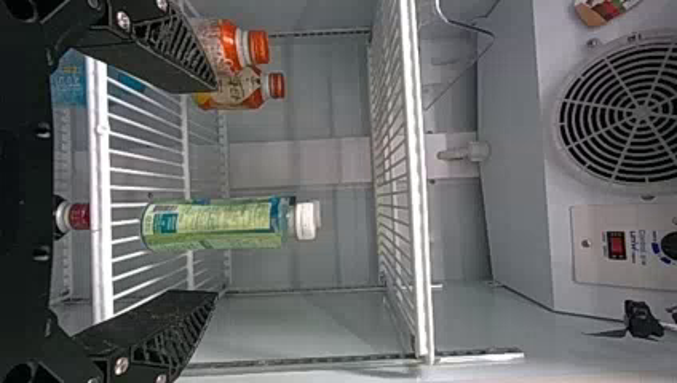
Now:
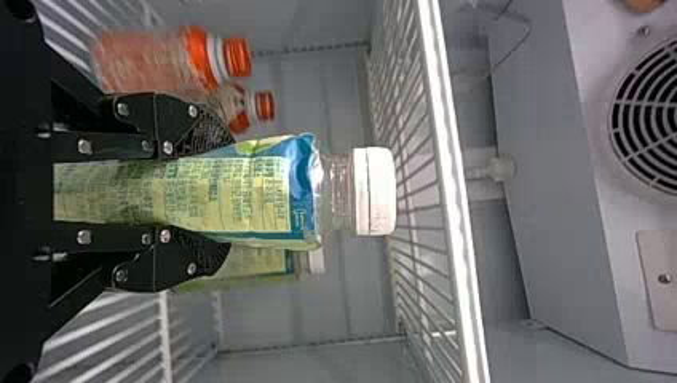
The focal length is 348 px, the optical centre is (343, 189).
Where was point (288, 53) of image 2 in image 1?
[298, 37]
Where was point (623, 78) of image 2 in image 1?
[572, 82]
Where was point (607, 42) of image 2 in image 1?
[565, 49]
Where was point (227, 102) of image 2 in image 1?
[246, 82]
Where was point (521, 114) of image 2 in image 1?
[497, 104]
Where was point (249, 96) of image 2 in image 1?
[264, 77]
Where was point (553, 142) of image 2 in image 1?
[518, 131]
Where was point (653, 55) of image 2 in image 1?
[596, 64]
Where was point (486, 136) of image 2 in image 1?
[468, 122]
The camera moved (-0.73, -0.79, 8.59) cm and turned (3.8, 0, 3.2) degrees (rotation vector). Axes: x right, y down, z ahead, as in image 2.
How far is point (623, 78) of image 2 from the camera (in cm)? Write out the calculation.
In image 1: (572, 82)
Lens distortion: small
With the camera's turn undone = (572, 82) rotated by (-3.8, 0, -3.2) degrees = (562, 95)
Disparity in x = 562 - 623 = -61 px
Pixels from centre = 562 - 343 = 219 px
Depth = (focal length · move right - pixels from centre · move ahead) / disparity = (348 · (-0.73) - 219 · 8.59) / (-61) = (-254.04 - 1881.21) / (-61) = -2135.25 / (-61) = 35.0 cm
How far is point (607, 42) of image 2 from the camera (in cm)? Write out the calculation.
In image 1: (565, 49)
Lens distortion: small
With the camera's turn undone = (565, 49) rotated by (-3.8, 0, -3.2) degrees = (552, 63)
Disparity in x = 552 - 607 = -55 px
Pixels from centre = 552 - 343 = 209 px
Depth = (focal length · move right - pixels from centre · move ahead) / disparity = (348 · (-0.73) - 209 · 8.59) / (-55) = (-254.04 - 1795.31) / (-55) = -2049.35 / (-55) = 37.3 cm
